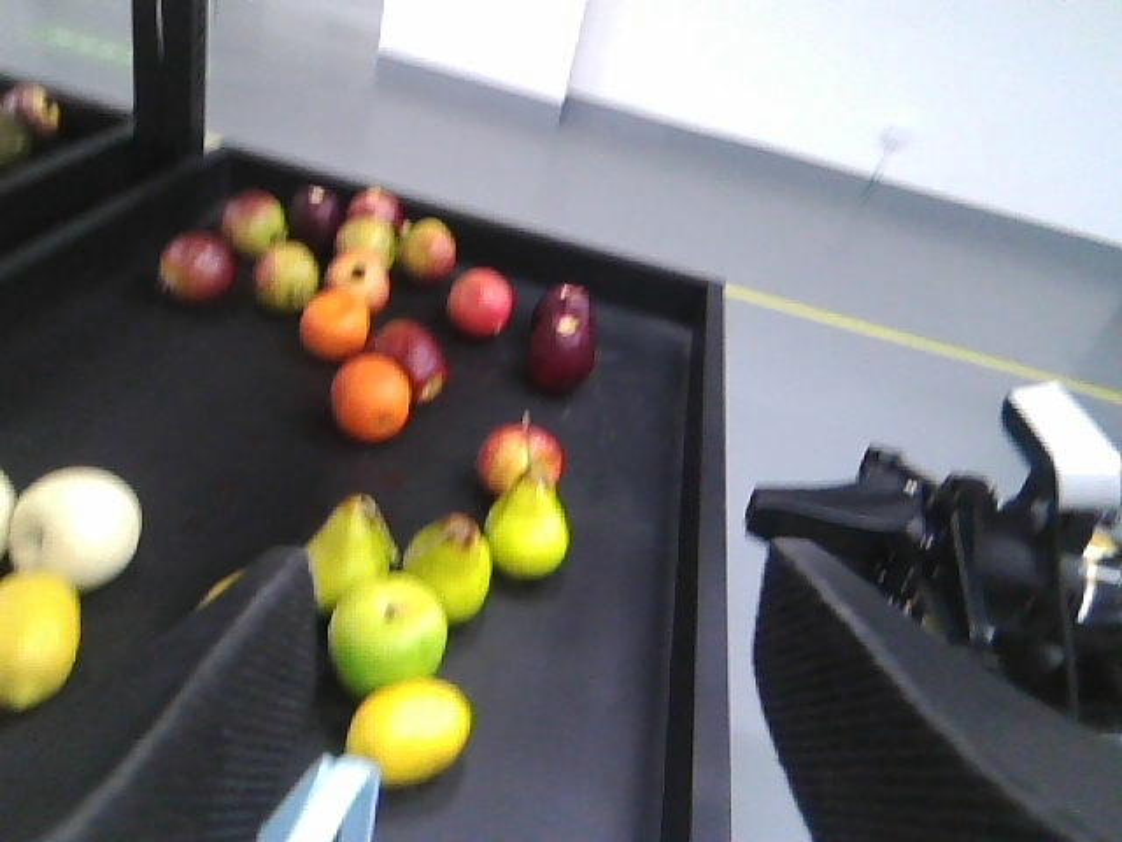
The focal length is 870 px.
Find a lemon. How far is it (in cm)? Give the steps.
Location: (411, 727)
Edge pixels: (375, 691), (449, 765)
Span in the image = √((449 - 375)² + (765 - 691)²) = 105 px
Real span ≈ 6.7 cm
Distance = focal length × real span / span in the image = 870 × 6.7 / 105 = 55.5 cm
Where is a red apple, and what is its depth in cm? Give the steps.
Location: (481, 297)
Edge pixels: (480, 267), (480, 337)
Span in the image = 337 - 267 = 70 px
Real span ≈ 8.7 cm
Distance = focal length × real span / span in the image = 870 × 8.7 / 70 = 108.1 cm
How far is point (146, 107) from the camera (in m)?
1.120
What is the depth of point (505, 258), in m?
1.226
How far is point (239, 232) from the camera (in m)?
1.065
